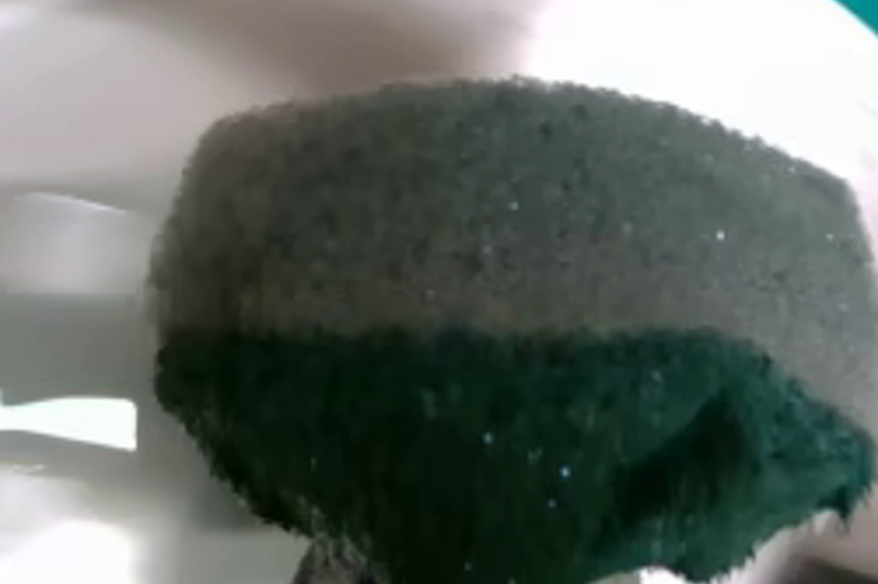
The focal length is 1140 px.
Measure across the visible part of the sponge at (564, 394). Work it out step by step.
Real span ≈ 3.8 cm
Opposite edges: (381, 91), (668, 567)
Span in the image = √((668 − 381)² + (567 − 91)²) = 556 px
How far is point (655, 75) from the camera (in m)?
0.130
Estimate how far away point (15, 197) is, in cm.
11.4
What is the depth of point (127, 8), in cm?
10.9
